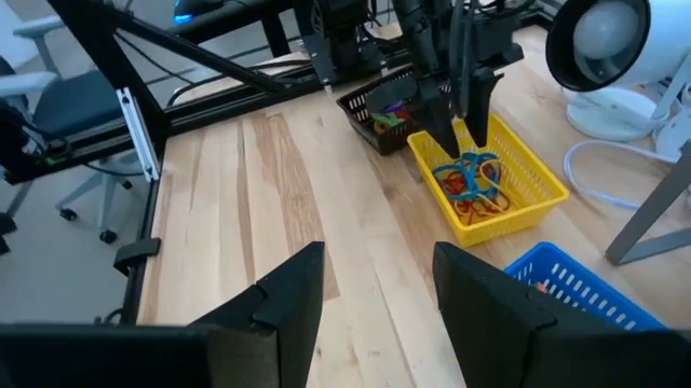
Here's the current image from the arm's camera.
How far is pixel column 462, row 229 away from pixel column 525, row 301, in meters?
0.280 meters.

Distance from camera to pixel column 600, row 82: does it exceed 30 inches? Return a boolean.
False

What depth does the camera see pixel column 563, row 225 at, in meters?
0.379 meters.

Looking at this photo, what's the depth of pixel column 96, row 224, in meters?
1.824 meters.

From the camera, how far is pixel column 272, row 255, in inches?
16.7 inches.

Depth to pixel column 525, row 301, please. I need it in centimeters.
6.7 centimeters.

